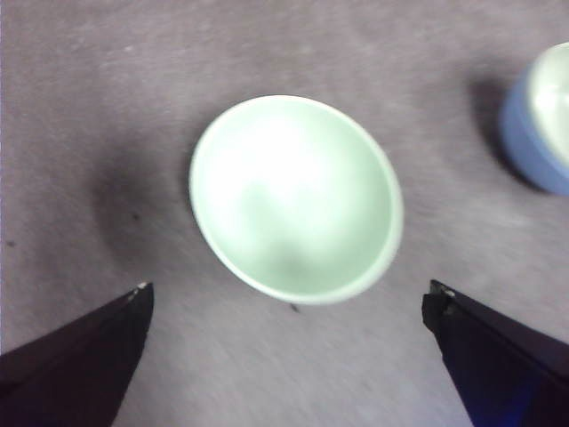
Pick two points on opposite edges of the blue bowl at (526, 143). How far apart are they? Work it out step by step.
Real size ≈ 11.0 cm
Edges: (533, 61), (533, 184)
Size in pixels = 184 - 61 = 123 px
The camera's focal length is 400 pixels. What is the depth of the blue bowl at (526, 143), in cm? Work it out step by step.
Distance = focal length · real size / size in pixels = 400 · 11.0 / 123 = 35.8 cm
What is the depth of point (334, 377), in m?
0.278
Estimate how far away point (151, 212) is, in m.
0.280
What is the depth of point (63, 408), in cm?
8.7
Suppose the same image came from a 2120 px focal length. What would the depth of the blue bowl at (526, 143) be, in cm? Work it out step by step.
Distance = focal length · real size / size in pixels = 2120 · 11.0 / 123 = 189.6 cm
